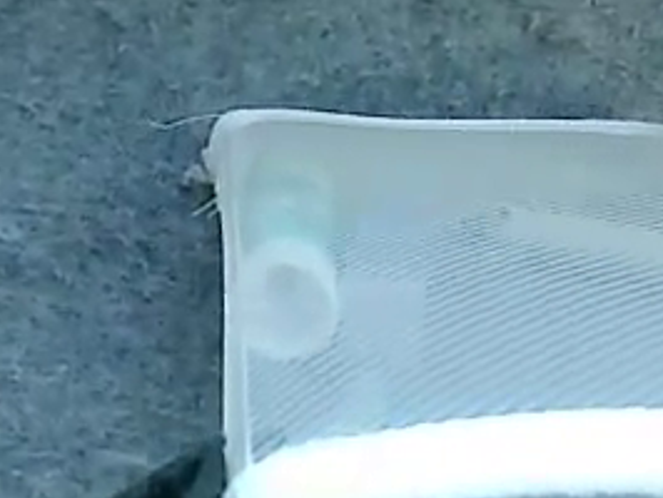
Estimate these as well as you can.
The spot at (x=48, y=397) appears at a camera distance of 28.9 centimeters.
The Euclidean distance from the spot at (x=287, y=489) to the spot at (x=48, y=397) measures 19.5 centimeters.
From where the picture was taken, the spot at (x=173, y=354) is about 29.3 centimeters away.
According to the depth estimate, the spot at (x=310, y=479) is 10.6 centimeters from the camera.
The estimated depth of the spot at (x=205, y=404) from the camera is 29.2 centimeters.
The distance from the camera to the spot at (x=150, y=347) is 29.3 centimeters.
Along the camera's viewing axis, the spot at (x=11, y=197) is 29.9 centimeters out.
